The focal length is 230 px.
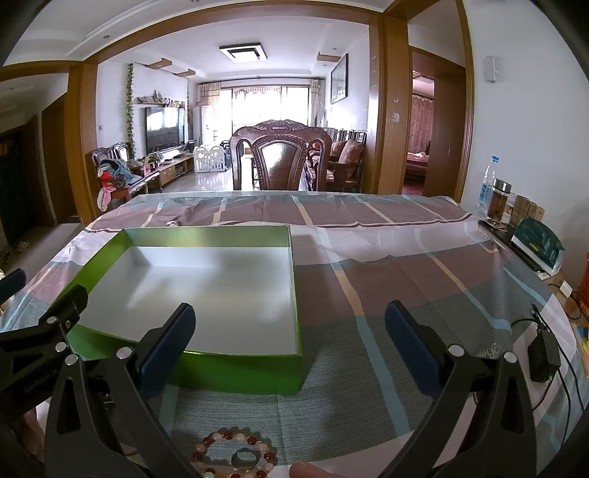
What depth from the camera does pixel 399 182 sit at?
205.4 centimetres

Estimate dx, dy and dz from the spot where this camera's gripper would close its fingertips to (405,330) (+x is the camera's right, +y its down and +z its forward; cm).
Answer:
(4.6, 0.2, -4.9)

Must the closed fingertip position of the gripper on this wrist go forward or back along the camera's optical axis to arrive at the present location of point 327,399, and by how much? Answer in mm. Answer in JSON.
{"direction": "forward", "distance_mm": 37}

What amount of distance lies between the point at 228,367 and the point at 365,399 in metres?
0.13

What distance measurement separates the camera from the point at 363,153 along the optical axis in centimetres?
236.0

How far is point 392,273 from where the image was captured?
334 millimetres

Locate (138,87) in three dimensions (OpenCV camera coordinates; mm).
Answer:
(-2645, -2621, 2566)

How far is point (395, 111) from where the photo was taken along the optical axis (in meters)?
1.74

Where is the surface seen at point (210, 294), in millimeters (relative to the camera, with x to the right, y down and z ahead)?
(-108, 74, 282)

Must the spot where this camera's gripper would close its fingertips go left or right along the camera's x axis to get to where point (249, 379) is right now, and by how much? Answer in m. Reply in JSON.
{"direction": "left", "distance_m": 0.034}

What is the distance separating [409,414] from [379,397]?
1.46 inches

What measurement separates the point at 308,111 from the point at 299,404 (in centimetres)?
603.4

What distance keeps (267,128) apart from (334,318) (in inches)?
34.78

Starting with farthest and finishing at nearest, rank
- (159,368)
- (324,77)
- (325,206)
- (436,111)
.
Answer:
(324,77)
(436,111)
(325,206)
(159,368)

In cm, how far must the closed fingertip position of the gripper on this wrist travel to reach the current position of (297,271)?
20.8

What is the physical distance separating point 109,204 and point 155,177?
0.97 m

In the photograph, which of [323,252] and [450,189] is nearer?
[323,252]

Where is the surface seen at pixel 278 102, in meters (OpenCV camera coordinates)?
(-0.337, -3.487, 5.002)

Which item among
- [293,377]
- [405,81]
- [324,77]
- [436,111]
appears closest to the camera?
[293,377]

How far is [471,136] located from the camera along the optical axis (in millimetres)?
773

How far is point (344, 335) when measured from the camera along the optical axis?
234 mm

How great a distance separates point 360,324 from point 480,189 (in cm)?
98.3

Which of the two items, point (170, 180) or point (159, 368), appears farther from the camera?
point (170, 180)

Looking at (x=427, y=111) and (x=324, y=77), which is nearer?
(x=427, y=111)

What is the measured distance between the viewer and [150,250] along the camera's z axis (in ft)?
1.02

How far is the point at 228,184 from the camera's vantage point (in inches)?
143.30

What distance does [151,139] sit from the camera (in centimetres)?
340.5
